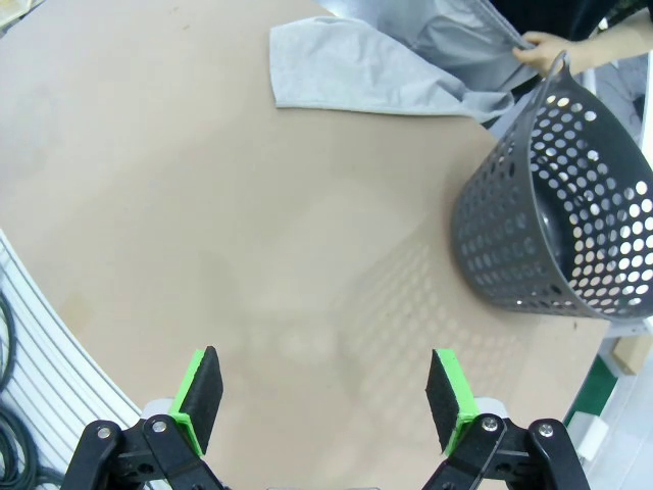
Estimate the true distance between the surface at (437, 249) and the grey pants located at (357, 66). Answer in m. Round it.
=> The distance of the surface at (437, 249) from the grey pants located at (357, 66) is about 0.28m.
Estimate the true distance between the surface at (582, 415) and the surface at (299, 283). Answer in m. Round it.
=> The distance of the surface at (582, 415) from the surface at (299, 283) is about 1.42m.
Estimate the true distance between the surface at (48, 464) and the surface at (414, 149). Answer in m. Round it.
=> The distance of the surface at (48, 464) from the surface at (414, 149) is about 0.63m.
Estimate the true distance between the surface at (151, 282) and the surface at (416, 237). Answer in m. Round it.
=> The distance of the surface at (151, 282) from the surface at (416, 237) is about 0.31m.
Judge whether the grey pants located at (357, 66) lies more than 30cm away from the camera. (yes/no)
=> yes
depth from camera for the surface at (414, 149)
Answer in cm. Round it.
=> The camera is separated from the surface at (414, 149) by 46cm.
